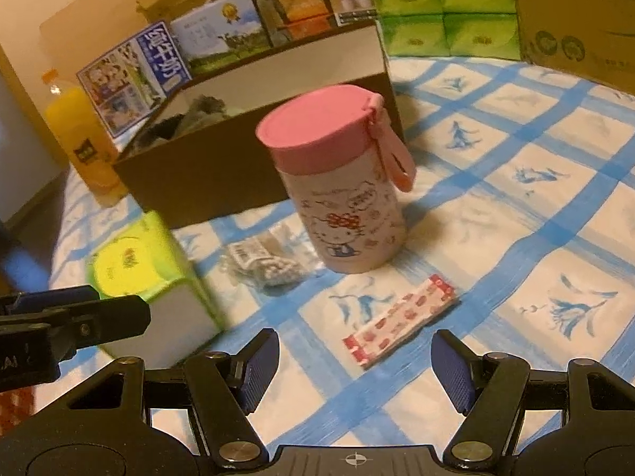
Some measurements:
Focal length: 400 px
(1) length the red-and-white patterned packet please
[centimeters] No need to be exact.
Solution: 9 cm
(2) Give me the direct distance from the red-and-white patterned packet at (375, 340) to the blue-checked cloth at (590, 221). [centimeters] No need to be exact.
Solution: 21 cm
